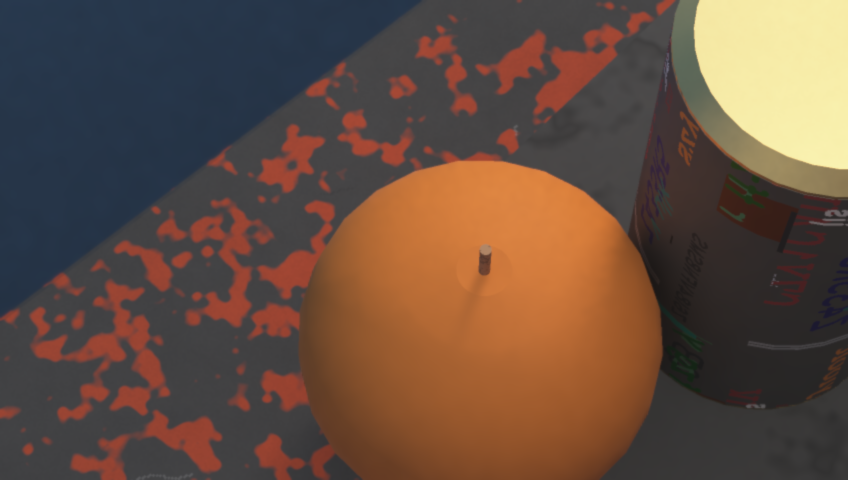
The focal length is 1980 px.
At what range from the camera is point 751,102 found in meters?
0.386

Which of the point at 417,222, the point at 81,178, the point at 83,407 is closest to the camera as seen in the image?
the point at 417,222

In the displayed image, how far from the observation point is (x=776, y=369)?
1.510 feet

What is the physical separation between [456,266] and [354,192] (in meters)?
0.101

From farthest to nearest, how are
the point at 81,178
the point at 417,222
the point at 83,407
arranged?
the point at 81,178
the point at 83,407
the point at 417,222

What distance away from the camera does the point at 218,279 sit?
50.5 centimetres

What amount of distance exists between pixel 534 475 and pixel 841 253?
81 mm

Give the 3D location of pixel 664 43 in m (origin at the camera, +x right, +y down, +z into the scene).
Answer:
(0.065, -0.053, 0.534)

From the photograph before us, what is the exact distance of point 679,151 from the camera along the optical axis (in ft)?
1.329

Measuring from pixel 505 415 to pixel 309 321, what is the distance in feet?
0.171

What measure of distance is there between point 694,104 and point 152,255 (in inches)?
6.84

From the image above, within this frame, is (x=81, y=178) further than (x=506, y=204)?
Yes

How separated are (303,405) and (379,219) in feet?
0.245

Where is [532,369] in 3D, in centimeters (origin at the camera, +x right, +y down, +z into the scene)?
(2.3, 2.7, 41.6)

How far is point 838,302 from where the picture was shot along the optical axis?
1.403ft

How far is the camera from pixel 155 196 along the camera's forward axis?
1.252 meters

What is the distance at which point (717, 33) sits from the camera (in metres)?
0.393

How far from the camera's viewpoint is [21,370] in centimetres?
49.4

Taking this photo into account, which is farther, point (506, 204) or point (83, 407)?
point (83, 407)

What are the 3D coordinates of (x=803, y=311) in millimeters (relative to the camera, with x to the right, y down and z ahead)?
(83, 16, 430)

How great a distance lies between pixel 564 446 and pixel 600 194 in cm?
10.8

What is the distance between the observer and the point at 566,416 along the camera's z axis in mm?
420
